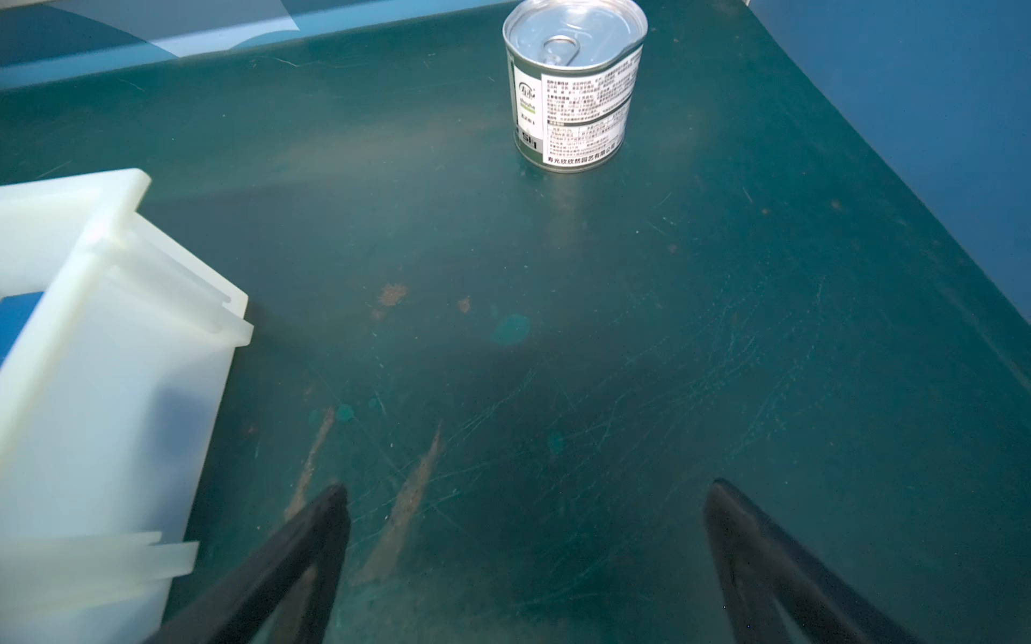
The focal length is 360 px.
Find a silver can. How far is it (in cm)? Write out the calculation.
Pixel: (574, 83)
Opposite edges: (510, 86), (634, 86)
Span in the image = 634 − 510 = 124 px
Real span ≈ 6.9 cm
Depth = focal length × real span / span in the image = 360 × 6.9 / 124 = 20.0 cm
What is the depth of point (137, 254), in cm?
13.1
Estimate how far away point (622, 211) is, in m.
0.215
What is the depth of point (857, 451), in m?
0.149
